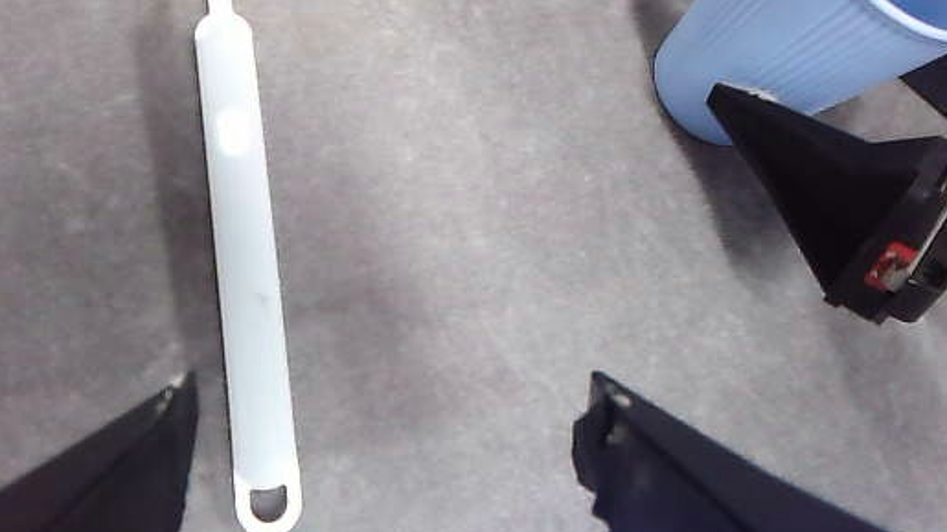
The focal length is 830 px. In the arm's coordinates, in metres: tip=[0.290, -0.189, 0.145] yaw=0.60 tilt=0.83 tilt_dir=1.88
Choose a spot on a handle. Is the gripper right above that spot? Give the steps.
Handle: at (265, 472)
Where the gripper would land: (260, 507)
Offset right in the image ≈ -0.002 m
Offset up in the image ≈ 0.008 m
Image right, in the arm's axes = (cos(yaw), sin(yaw)) = (cos(0.60), sin(0.60)) = (0.825, 0.565)
Image up, in the arm's axes = (-sin(yaw), cos(yaw)) = (-0.565, 0.825)
Move = offset right × image right + offset up × image up = -0.002 × (0.825, 0.565) + 0.008 × (-0.565, 0.825) = (-0.006, 0.005) m
Target = tip + move = (0.290, -0.189) + (-0.006, 0.005) = (0.284, -0.184) m
Length of the move = √((-0.006)² + 0.005²) = 0.008 m
Lined up (within 0.02 m)? 0.008 < 0.02, so yes
